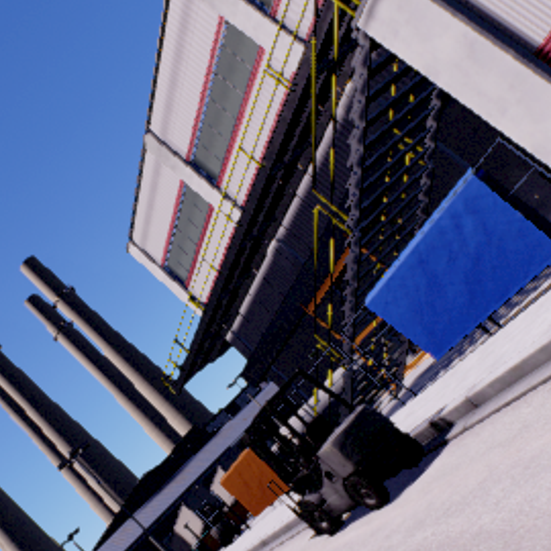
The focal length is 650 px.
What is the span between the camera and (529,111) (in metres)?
10.3

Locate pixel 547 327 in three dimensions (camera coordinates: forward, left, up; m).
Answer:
(8.66, -3.21, -0.72)

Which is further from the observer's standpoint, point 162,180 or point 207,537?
point 207,537

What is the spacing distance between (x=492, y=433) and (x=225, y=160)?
2141cm

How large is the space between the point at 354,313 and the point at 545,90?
21.6 feet

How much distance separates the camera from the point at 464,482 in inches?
274

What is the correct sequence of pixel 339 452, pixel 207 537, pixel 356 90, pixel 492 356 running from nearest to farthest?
pixel 339 452, pixel 492 356, pixel 356 90, pixel 207 537

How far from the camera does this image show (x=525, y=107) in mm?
10286

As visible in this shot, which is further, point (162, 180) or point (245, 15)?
point (162, 180)

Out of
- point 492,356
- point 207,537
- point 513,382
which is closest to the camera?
point 513,382

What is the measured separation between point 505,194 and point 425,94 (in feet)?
11.8

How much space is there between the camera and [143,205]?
33.2 meters

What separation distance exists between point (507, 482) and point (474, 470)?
1.19 metres

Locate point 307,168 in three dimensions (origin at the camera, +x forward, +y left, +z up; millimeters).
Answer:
(24916, -881, 3633)

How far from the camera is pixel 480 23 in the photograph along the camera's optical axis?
1021 cm

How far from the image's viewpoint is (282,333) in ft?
96.6

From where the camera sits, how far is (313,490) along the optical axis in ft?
34.4

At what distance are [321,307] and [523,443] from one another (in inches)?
888

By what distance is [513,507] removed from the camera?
5259 millimetres

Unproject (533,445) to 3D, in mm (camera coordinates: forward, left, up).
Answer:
(6163, -2246, -1574)

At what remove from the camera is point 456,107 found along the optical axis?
2053cm

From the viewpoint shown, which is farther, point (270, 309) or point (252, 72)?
point (270, 309)

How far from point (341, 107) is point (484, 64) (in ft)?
41.1
